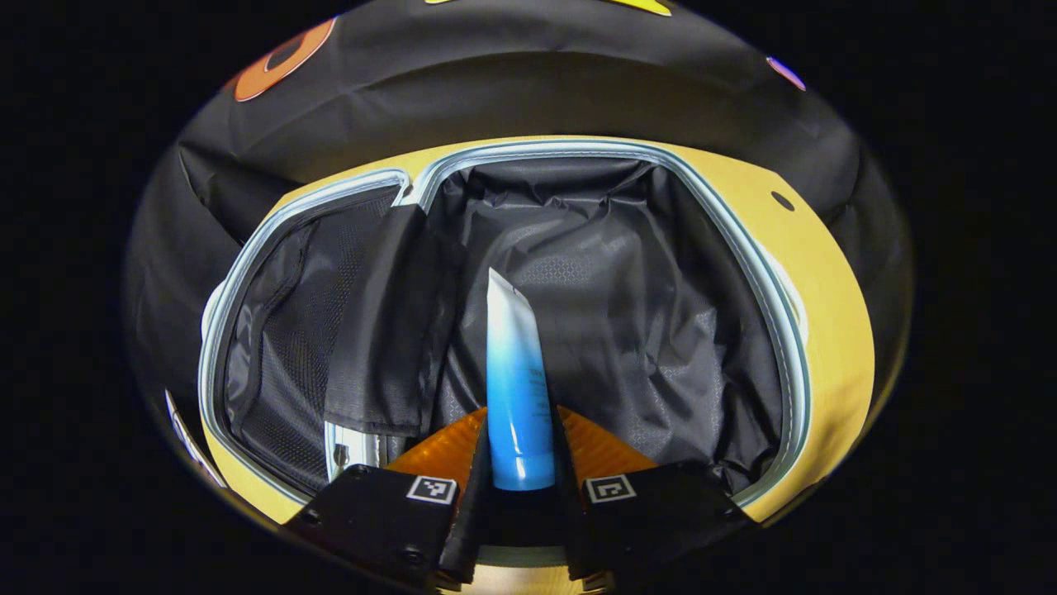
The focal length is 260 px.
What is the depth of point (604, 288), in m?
0.185
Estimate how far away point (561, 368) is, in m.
0.158
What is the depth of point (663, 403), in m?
0.141
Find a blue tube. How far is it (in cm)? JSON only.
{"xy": [519, 403], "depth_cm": 11.9}
